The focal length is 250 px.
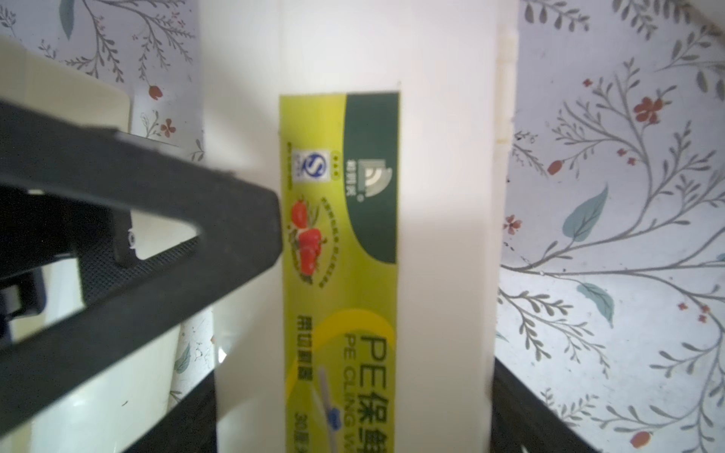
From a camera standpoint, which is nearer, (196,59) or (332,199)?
(332,199)

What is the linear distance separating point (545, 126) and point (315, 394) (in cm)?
16.9

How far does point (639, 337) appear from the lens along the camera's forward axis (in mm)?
142

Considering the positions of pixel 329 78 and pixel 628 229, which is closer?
pixel 329 78

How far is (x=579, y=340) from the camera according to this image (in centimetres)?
14.7

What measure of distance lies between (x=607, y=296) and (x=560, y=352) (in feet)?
0.130

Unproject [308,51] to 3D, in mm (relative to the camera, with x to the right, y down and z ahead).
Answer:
(-12, -39, 62)

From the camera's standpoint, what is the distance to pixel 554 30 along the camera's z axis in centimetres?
14.0

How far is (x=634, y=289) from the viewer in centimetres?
14.1

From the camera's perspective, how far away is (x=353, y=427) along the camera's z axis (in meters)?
0.074

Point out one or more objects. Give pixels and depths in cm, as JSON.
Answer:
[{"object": "labelled lid", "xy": [342, 235], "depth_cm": 7.0}]

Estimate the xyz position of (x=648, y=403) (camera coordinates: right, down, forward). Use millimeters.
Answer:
(163, 95, 143)

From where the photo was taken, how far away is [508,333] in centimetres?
15.4

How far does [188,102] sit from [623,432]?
33.9 centimetres

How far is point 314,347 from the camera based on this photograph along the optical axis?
0.074 meters

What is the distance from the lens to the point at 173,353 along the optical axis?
18.2 centimetres

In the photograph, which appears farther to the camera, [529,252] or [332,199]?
[529,252]

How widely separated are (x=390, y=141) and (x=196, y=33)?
0.199 metres
